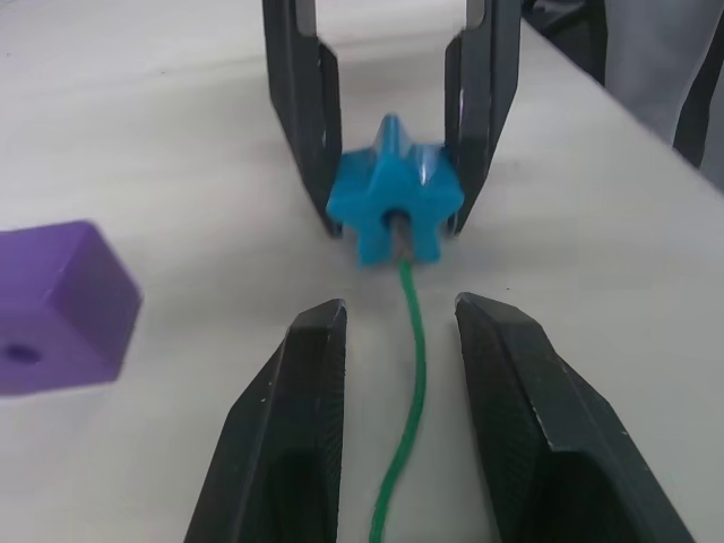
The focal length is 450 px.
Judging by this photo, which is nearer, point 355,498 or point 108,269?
point 355,498

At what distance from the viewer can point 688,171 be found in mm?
145

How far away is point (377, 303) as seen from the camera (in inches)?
4.55

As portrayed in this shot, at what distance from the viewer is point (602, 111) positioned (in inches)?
6.83

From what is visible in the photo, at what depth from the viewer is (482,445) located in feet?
0.270

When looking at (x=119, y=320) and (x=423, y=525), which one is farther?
(x=119, y=320)

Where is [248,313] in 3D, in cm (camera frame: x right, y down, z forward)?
(-3.0, 1.2, 11.9)

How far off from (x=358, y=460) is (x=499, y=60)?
9.4 centimetres

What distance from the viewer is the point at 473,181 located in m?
0.115

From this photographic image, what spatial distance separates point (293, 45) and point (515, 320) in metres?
0.081

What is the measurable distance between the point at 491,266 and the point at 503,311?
40 mm

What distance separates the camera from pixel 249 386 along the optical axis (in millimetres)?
71

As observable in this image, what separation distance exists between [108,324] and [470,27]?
0.112 metres

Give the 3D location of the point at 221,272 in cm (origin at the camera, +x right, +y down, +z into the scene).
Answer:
(-4.1, 0.1, 13.1)

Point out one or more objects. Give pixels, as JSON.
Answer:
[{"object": "lace", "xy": [420, 351]}]

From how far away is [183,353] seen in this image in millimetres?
114

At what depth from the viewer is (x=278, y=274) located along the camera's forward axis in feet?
0.418

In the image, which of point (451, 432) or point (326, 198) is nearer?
point (451, 432)
